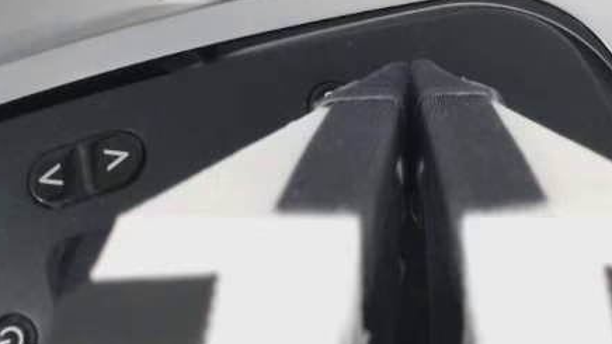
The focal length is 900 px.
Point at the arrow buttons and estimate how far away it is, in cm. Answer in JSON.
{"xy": [83, 166], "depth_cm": 16.3}
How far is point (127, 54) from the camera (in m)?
0.172
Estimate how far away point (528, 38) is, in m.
0.172
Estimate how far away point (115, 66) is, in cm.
17.1
